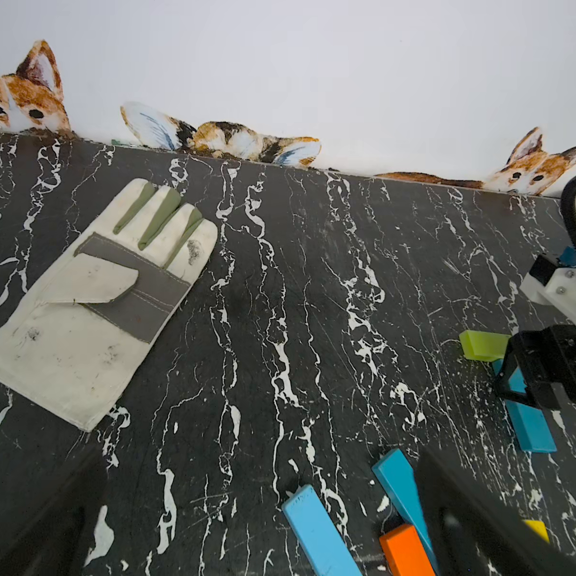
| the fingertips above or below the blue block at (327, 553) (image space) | above |
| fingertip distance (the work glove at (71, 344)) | 27cm |
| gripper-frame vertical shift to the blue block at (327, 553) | 20cm down |
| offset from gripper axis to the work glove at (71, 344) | 18cm left / 10cm down |
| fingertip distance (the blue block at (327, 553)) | 22cm |
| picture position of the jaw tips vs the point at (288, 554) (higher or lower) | higher |
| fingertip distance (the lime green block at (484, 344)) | 38cm |
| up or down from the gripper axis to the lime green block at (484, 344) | down |
